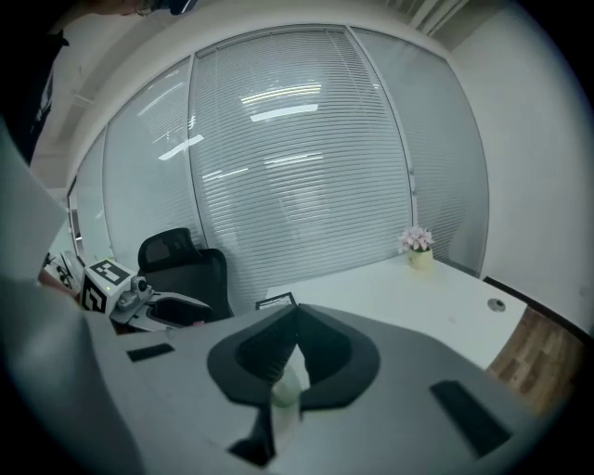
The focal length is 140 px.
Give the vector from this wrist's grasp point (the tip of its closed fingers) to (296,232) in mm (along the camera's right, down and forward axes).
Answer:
(2, -65, 531)

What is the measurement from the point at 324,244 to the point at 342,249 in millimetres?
94

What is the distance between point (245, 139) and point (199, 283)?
69.6 cm

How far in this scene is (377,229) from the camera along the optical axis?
2.066 feet

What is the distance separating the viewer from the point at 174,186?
0.578m

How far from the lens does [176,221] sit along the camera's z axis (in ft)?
2.012

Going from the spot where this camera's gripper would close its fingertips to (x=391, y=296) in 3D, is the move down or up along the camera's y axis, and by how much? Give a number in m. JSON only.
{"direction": "down", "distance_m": 0.156}

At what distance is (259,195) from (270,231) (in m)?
0.172

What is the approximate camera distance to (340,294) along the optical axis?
495 millimetres

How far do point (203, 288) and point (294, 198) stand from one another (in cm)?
58.5

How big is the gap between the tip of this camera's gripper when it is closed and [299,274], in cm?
58.4

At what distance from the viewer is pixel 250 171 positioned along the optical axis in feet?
1.912

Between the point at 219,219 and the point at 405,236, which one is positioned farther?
the point at 219,219

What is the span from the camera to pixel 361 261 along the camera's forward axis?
0.659 metres

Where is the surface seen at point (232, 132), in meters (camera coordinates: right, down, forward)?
(-0.309, -0.488, 0.542)

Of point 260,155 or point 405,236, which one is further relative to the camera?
point 260,155

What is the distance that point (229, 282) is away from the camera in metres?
0.686

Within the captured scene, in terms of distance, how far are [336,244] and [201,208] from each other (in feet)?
2.238

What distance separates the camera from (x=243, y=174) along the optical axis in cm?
58.6

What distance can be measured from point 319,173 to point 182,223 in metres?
0.736

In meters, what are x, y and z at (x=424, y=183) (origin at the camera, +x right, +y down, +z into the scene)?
(0.675, -0.276, 0.569)

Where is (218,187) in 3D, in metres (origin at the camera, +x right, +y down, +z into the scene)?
(-0.375, -0.224, 0.596)

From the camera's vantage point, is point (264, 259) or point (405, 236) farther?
point (264, 259)

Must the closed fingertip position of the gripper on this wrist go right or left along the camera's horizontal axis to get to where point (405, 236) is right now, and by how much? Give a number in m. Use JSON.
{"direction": "right", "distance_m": 0.443}

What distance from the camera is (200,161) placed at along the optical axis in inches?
22.30
